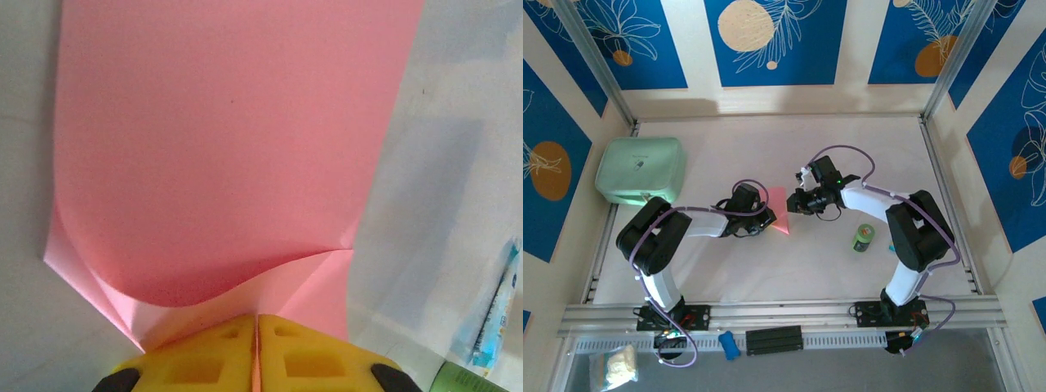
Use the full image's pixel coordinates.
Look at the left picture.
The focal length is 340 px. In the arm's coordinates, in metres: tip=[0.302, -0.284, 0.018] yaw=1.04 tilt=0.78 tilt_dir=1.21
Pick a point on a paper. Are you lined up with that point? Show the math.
Paper: at (230, 155)
Where the gripper would land if it went straight down: (251, 330)
Offset right in the picture ≈ -0.006 m
Offset up in the picture ≈ 0.050 m
Picture right, in the arm's axes = (cos(yaw), sin(yaw)) = (cos(1.04), sin(1.04)) = (0.506, 0.862)
Picture up, in the arm's axes = (-sin(yaw), cos(yaw)) = (-0.862, 0.506)
Move = offset right * picture right + offset up * picture up = -0.006 * (0.506, 0.862) + 0.050 * (-0.862, 0.506) = (-0.046, 0.020) m
New position = tip + move = (0.302, -0.284) + (-0.046, 0.020) = (0.256, -0.264) m
Length of the move = sqrt((-0.046)^2 + 0.020^2) = 0.050 m
Lined up (within 0.02 m)? 0.050 >= 0.02, so no
